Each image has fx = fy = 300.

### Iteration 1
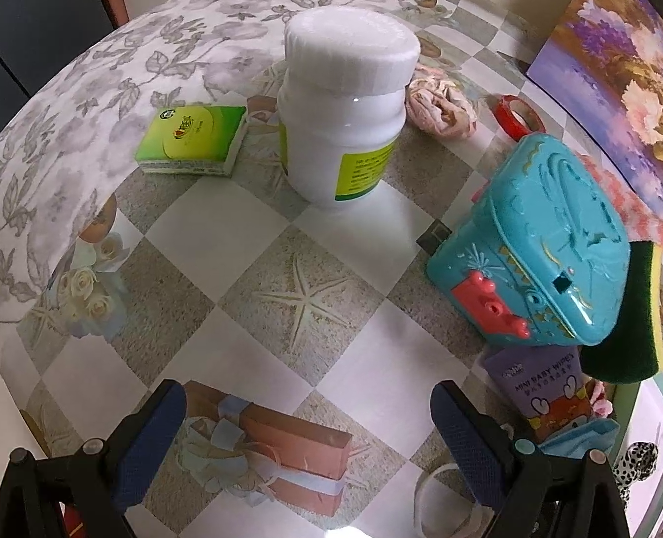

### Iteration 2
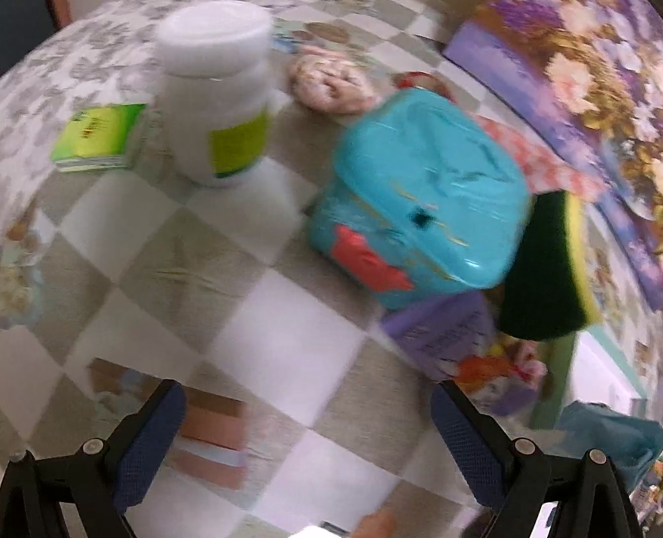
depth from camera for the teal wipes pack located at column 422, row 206 9.7 cm
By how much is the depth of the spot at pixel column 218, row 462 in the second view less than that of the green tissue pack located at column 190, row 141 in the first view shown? 3.0 cm
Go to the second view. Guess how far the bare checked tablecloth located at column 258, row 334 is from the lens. 15.2 cm
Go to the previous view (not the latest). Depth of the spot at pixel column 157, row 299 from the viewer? 14.8 cm
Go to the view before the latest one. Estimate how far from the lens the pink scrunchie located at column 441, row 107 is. 17.2 cm
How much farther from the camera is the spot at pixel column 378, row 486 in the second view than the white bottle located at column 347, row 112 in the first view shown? 3.6 cm
